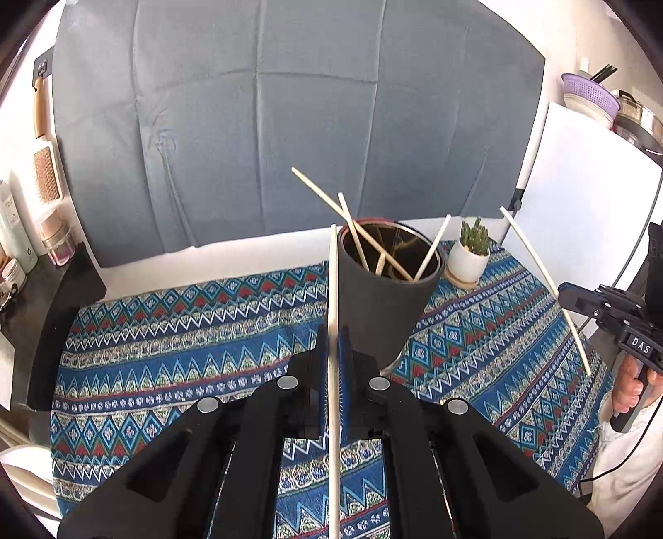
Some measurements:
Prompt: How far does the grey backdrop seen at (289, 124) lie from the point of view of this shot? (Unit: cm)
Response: Approximately 36.4 cm.

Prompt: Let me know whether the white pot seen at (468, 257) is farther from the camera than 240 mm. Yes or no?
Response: yes

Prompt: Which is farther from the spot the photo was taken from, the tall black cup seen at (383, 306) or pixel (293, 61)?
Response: Pixel (293, 61), it's more distant.

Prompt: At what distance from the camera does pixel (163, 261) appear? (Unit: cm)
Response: It's about 43.8 cm away.

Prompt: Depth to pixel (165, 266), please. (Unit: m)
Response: I'd say 0.446 m.

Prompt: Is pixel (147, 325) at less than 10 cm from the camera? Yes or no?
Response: no

